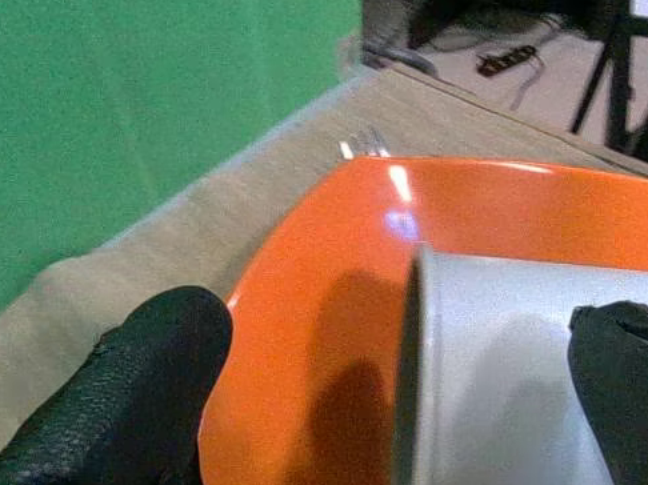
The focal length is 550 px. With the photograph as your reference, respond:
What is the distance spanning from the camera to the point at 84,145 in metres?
0.214

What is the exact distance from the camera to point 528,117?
308 mm

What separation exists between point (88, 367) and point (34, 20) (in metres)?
0.153

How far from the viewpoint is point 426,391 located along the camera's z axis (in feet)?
0.359

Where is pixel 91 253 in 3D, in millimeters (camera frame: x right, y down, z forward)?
(-100, 5, 238)

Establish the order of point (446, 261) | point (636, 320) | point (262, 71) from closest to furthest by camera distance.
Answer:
1. point (636, 320)
2. point (446, 261)
3. point (262, 71)

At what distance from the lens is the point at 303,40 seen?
11.06 inches

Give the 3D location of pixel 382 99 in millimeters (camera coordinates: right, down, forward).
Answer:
(35, -85, 326)

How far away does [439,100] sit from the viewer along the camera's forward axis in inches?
12.73

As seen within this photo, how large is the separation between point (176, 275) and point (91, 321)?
0.040 meters

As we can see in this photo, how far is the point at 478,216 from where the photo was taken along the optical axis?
0.195m

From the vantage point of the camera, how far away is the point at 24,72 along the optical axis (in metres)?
0.186

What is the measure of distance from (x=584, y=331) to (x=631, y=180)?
0.120m

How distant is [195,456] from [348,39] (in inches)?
10.49

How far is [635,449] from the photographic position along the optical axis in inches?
3.06

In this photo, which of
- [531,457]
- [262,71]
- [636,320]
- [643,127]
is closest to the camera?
[636,320]

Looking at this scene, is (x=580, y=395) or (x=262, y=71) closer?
(x=580, y=395)

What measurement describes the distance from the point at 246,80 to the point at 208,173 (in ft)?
0.158

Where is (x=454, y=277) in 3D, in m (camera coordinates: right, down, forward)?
(0.031, 0.008, 0.126)

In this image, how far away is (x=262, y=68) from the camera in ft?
0.876

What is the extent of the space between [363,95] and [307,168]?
0.073m

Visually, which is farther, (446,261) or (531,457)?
(446,261)

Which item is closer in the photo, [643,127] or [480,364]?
[480,364]
